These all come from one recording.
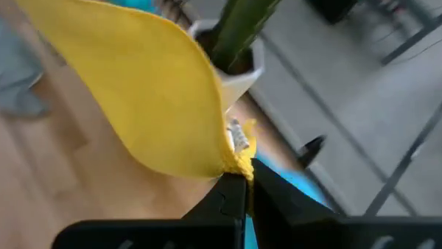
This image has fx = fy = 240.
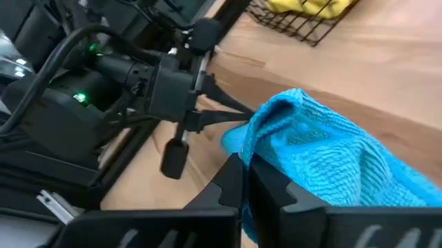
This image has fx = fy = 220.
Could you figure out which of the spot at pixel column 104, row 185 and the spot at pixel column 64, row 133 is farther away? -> spot at pixel column 104, row 185
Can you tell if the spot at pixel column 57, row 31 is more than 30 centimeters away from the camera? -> no
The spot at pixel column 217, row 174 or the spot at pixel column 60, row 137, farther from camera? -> spot at pixel column 60, row 137
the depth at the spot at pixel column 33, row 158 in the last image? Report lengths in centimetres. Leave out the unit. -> 41.7
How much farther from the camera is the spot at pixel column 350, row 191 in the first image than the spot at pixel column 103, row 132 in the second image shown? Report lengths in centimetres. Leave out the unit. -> 154.5
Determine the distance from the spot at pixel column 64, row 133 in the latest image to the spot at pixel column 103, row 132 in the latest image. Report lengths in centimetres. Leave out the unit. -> 3.0
